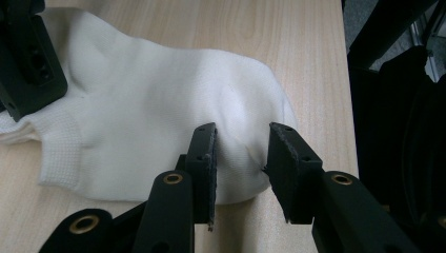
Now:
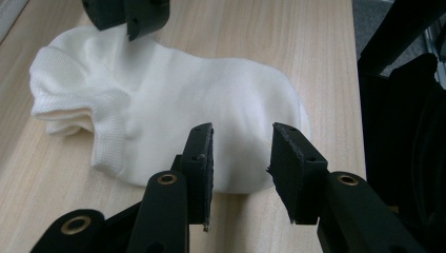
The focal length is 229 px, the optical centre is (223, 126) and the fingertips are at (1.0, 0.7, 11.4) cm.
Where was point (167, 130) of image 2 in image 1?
[134, 135]
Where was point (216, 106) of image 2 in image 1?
[190, 107]
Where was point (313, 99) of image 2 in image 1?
[301, 94]
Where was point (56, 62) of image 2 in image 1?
out of view
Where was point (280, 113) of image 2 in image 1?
[262, 112]
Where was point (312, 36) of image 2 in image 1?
[299, 25]
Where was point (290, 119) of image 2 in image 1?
[275, 117]
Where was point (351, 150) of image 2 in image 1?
[343, 148]
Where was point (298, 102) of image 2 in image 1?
[283, 98]
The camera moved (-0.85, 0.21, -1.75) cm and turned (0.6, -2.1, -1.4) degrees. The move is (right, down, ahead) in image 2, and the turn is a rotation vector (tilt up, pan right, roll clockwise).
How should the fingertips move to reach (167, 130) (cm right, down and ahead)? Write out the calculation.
In image 1: (134, 135)
Lens distortion: small
With the camera's turn undone = (134, 135) rotated by (-0.6, 2.1, 1.4) degrees = (143, 135)
Disparity in x = 143 - 167 = -24 px
Pixels from centre = 143 - 223 = -80 px
Depth = (focal length × move right - pixels from centre × move ahead) / disparity = (229 × (-0.85) - (-80) × (-1.75)) / (-24) = (-194.65 - 140) / (-24) = -334.65 / (-24) = 13.9 cm
Right of the camera = (x - centre x) × depth / focal length = (167 - 223) × 13.9 / 229 = -3.4 cm
Down from the camera = (y - centre y) × depth / focal length = (130 - 126) × 13.9 / 229 = 0.2 cm
From the fingertips = (right, down, depth) - fingertips = (-3.4, 0.2, 13.9) - (1.0, 0.7, 11.4) = (-4.4, -0.5, 2.5) cm
Between the fingers? no
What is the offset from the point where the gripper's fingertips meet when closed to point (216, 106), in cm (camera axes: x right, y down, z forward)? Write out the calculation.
In image 1: (190, 107)
Lens distortion: small
With the camera's turn undone = (190, 107) rotated by (-0.6, 2.1, 1.4) degrees = (199, 109)
Disparity in x = 199 - 216 = -17 px
Pixels from centre = 199 - 223 = -24 px
Depth = (focal length × move right - pixels from centre × move ahead) / disparity = (229 × (-0.85) - (-24) × (-1.75)) / (-17) = (-194.65 - 42) / (-17) = -236.65 / (-17) = 13.9 cm
Right of the camera = (x - centre x) × depth / focal length = (216 - 223) × 13.9 / 229 = -0.4 cm
Down from the camera = (y - centre y) × depth / focal length = (106 - 126) × 13.9 / 229 = -1.2 cm
From the fingertips = (right, down, depth) - fingertips = (-0.4, -1.2, 13.9) - (1.0, 0.7, 11.4) = (-1.4, -1.9, 2.5) cm
Between the fingers? no
